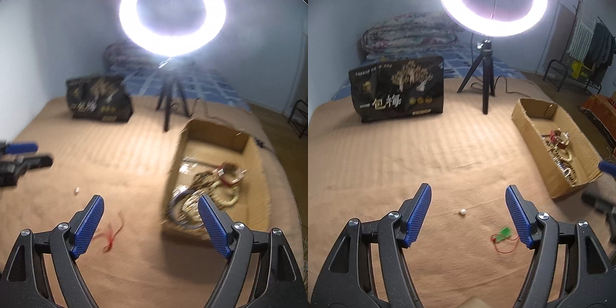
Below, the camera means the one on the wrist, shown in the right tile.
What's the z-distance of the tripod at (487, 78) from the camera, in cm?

Approx. 35.2 centimetres

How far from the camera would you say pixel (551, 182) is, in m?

Approx. 0.245 metres

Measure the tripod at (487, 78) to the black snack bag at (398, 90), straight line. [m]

Approx. 0.232 metres

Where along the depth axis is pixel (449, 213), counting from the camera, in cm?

Approx. 22.1 centimetres

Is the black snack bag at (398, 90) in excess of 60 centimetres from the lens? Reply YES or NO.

NO

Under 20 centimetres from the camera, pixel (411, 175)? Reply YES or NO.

NO

